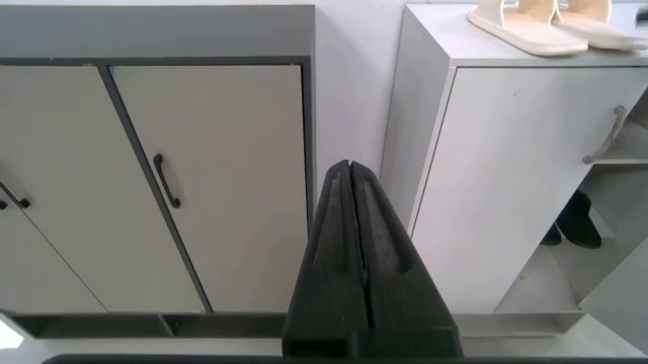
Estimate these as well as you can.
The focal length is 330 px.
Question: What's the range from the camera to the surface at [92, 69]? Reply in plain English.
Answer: Around 411 millimetres.

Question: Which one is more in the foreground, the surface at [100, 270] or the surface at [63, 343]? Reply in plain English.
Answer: The surface at [100, 270].

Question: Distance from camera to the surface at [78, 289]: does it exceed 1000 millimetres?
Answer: no

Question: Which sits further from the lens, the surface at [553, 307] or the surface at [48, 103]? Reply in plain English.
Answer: It's the surface at [553, 307].

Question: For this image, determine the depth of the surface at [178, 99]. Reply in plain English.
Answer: 436 millimetres from the camera.

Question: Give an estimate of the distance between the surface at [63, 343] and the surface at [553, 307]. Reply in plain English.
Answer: I get 1247 millimetres.

